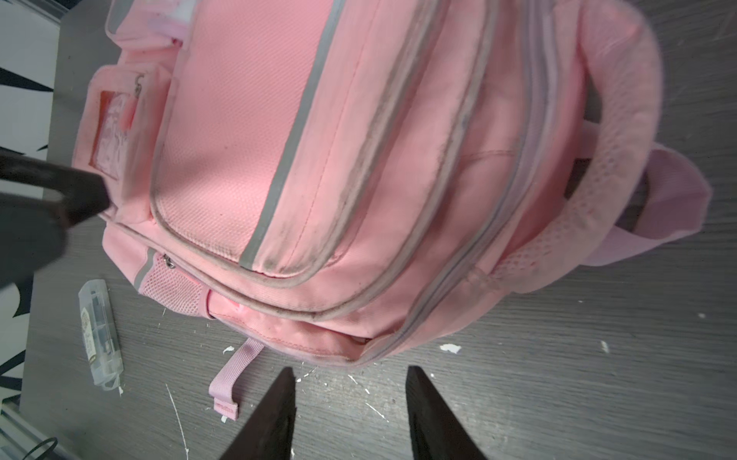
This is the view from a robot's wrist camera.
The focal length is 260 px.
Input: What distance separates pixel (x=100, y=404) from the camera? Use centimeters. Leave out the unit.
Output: 35
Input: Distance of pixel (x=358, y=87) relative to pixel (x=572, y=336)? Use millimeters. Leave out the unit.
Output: 172
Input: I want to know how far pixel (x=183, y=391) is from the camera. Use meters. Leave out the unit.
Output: 0.28
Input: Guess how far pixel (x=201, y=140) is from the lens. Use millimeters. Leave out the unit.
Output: 155
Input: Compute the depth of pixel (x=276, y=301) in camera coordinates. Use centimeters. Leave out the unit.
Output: 14
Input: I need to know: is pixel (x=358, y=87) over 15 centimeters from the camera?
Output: no
